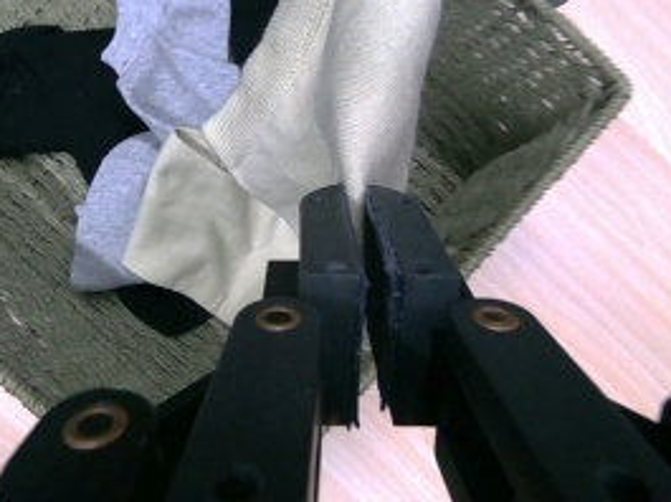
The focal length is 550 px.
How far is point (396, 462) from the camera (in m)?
0.326
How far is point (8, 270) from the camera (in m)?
0.292
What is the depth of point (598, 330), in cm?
34.1
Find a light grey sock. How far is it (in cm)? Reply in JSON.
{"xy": [107, 211], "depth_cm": 29.2}
